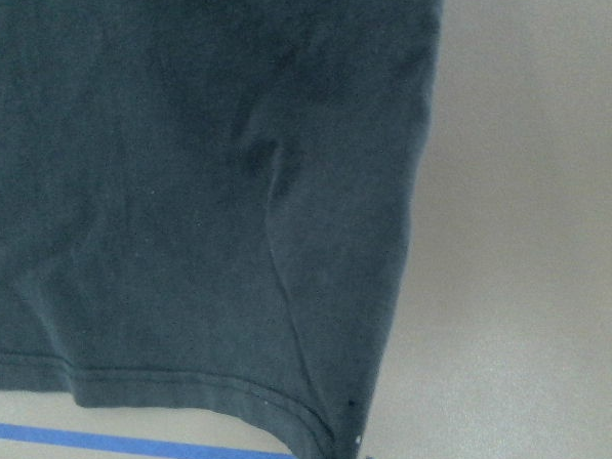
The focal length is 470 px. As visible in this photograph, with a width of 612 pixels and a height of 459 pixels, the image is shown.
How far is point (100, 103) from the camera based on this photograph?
23.0 centimetres

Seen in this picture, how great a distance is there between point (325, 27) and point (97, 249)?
156 mm

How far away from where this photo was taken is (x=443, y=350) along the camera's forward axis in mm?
227

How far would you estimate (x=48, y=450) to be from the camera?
10.76 inches

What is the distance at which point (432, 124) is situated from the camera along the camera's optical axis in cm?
20.9

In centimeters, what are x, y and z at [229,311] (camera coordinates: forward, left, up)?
(23.7, 3.8, -4.1)

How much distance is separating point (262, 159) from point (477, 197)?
0.10 meters

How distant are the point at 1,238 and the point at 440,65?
0.779 feet

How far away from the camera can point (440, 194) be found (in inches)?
8.43

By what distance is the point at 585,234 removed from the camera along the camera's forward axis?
207mm

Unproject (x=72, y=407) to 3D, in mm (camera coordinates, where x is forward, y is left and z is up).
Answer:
(266, 132, -101)

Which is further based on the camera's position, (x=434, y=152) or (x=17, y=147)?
(x=17, y=147)

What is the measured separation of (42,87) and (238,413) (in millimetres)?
192

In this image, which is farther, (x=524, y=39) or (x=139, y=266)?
(x=139, y=266)

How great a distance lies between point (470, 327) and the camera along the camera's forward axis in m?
0.22

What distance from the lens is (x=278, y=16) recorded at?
211 millimetres

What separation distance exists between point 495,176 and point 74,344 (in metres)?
0.23

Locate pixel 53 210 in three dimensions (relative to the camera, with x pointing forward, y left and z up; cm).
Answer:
(24.3, 13.0, 1.0)

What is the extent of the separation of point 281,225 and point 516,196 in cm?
10.5

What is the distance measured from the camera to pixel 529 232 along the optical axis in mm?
211

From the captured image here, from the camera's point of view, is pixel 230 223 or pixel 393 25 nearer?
pixel 393 25
